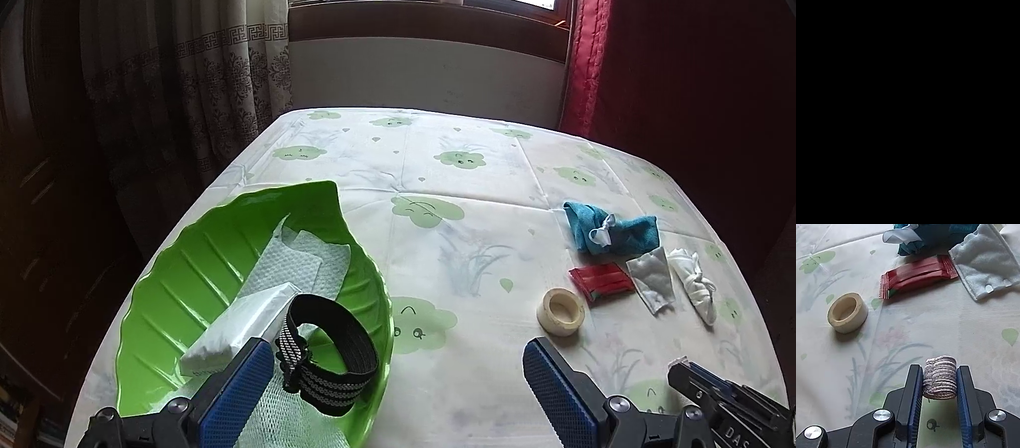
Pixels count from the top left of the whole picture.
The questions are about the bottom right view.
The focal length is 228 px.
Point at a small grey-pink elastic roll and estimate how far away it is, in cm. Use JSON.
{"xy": [940, 381], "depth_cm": 11.4}
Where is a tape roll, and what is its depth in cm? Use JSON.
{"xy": [847, 312], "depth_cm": 19.6}
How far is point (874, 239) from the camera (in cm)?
27.4
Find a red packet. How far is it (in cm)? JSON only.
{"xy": [918, 281], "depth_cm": 19.0}
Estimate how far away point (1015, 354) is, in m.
0.136
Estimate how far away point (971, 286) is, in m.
0.175
